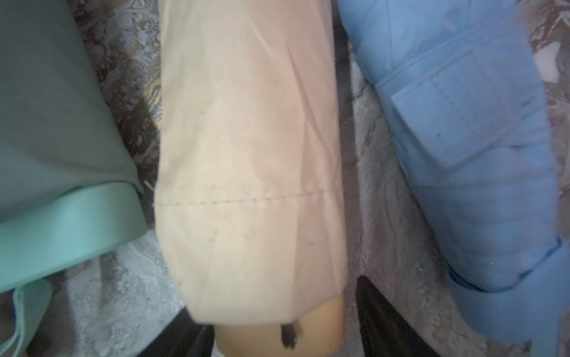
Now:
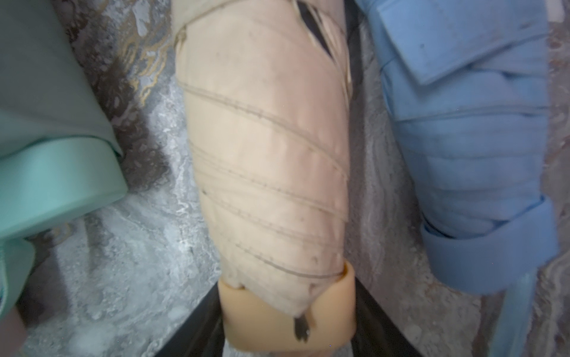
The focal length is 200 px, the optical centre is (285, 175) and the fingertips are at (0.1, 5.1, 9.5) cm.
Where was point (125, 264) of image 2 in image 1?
[137, 300]
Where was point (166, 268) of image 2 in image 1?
[178, 305]
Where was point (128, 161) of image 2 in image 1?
[147, 197]
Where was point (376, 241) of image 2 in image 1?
[386, 282]
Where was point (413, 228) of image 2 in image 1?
[422, 270]
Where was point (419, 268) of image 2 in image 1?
[427, 310]
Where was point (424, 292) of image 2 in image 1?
[432, 335]
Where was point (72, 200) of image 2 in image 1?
[98, 247]
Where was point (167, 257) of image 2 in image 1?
[180, 293]
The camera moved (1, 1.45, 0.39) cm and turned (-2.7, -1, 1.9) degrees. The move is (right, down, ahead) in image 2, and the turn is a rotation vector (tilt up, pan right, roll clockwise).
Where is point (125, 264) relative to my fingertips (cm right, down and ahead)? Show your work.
Match in image 1: (137, 300)
Lens distortion: small, but non-square pixels can throw off triangulation
Estimated depth ≈ 10.4 cm
Right of the camera ≈ -8.3 cm
Down from the camera ≈ 4.4 cm
From the fingertips = (right, down, depth) − fingertips = (-8.3, 4.4, 10.4) − (0.1, 5.1, 9.5) = (-8.4, -0.7, 0.9) cm
If I closed now, would that point be between the fingertips? no
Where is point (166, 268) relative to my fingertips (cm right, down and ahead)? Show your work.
Match in image 1: (178, 305)
Lens distortion: small, but non-square pixels can throw off triangulation
Estimated depth ≈ 10.4 cm
Right of the camera ≈ -6.2 cm
Down from the camera ≈ 4.5 cm
From the fingertips = (right, down, depth) − fingertips = (-6.2, 4.5, 10.4) − (0.1, 5.1, 9.5) = (-6.3, -0.6, 0.9) cm
If I closed now, would that point be between the fingertips? no
